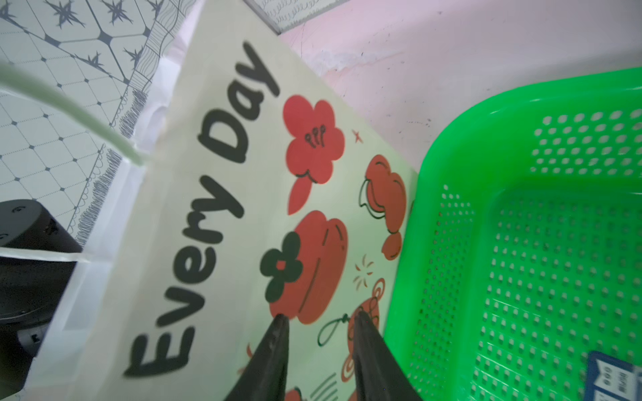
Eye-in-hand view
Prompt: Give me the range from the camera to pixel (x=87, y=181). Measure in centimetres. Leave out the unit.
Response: 46.7

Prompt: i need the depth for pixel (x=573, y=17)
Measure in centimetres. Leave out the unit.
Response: 22.6

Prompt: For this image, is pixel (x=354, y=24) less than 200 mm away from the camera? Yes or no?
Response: No

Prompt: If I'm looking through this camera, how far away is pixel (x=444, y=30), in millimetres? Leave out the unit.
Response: 315

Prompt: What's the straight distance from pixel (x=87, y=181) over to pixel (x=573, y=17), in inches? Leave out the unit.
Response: 31.2

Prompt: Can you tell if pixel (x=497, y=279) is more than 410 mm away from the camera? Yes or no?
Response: No

